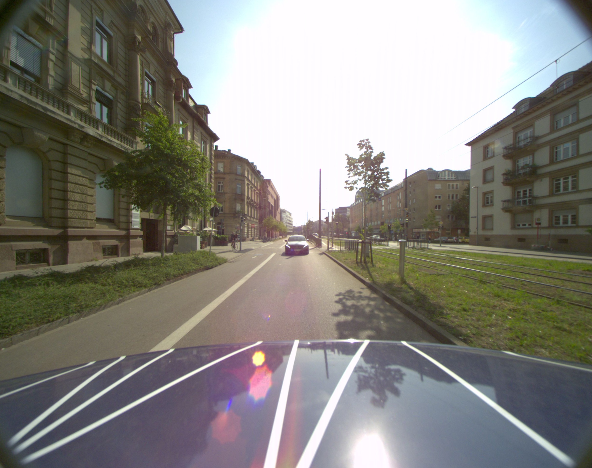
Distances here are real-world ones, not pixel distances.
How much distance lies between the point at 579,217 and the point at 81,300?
3319 centimetres

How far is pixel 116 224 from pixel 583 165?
3676 centimetres

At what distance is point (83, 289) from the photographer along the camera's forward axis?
5626mm

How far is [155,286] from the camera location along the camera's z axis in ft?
20.9

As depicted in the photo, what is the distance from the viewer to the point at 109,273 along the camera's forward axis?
6163 mm

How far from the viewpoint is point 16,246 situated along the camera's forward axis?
7923mm

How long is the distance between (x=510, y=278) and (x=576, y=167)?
21695 mm

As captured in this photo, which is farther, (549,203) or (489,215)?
(489,215)

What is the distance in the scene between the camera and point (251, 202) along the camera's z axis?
44106 millimetres

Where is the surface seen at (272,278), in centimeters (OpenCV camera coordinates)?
(-96, 161, 799)

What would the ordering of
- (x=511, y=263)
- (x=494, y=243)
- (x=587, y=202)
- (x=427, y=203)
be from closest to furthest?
(x=511, y=263), (x=587, y=202), (x=494, y=243), (x=427, y=203)

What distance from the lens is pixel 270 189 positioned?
237 ft

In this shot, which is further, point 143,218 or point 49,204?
point 143,218

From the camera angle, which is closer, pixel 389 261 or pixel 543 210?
pixel 389 261

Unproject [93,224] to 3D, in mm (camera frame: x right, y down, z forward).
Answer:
(-10611, -608, 10850)

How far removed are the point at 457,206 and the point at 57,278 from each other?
6271 cm

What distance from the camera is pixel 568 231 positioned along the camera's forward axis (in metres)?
19.3

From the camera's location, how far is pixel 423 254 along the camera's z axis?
667 inches

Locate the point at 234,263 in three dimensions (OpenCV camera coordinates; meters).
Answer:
(-3.70, 1.62, 12.33)

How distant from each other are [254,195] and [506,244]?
4325 cm

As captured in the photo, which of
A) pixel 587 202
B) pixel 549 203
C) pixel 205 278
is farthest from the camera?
pixel 549 203

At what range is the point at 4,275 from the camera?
752 cm

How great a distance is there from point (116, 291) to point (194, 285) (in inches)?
81.4
